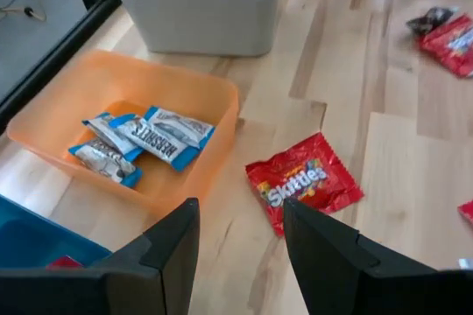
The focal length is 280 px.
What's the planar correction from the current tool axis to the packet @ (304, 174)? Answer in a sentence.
In the tool frame, pointing the fingers straight at the packet @ (304, 174) calls for a shift of 6.7 centimeters to the right and 4.2 centimeters down.

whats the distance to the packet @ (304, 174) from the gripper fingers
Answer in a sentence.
The gap from the gripper tips to the packet @ (304, 174) is around 15.6 centimeters.

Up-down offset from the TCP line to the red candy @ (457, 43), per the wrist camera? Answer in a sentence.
On the wrist cam picture, the red candy @ (457, 43) is away from where the fingers aim, vertically, by 7.1 centimeters up.

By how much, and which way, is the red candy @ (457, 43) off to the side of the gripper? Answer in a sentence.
The lateral move that lines the hand up with the red candy @ (457, 43) is 26.3 centimeters to the right.

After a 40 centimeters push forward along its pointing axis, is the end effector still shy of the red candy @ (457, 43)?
no

